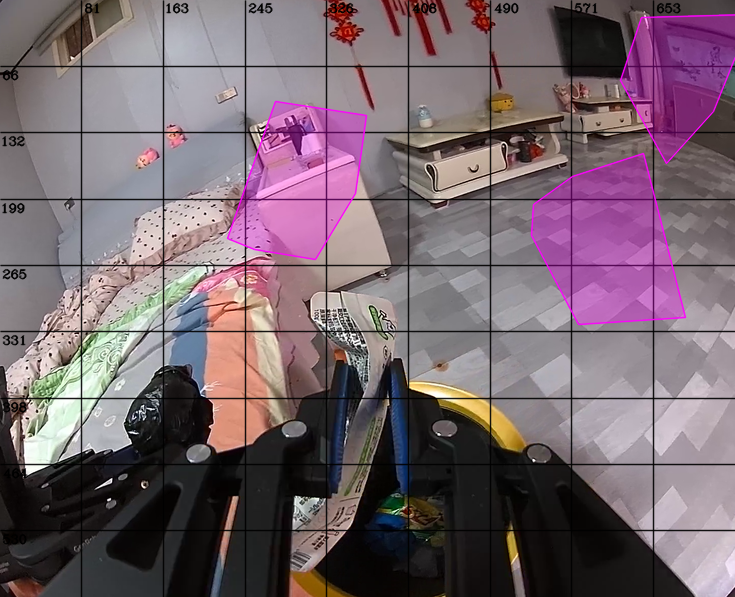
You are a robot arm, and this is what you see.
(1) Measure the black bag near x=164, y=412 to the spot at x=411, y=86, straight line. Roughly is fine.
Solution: 2.6 m
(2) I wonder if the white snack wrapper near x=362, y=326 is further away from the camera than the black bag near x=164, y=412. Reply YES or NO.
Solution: NO
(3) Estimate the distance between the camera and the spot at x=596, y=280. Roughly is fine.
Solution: 1.1 m
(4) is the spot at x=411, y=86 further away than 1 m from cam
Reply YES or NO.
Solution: YES
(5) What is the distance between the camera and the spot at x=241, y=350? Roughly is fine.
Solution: 0.6 m
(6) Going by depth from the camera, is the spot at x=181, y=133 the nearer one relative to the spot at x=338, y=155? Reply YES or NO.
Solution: NO
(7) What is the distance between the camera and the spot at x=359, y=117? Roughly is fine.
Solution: 2.1 m
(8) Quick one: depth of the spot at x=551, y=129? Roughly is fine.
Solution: 1.9 m
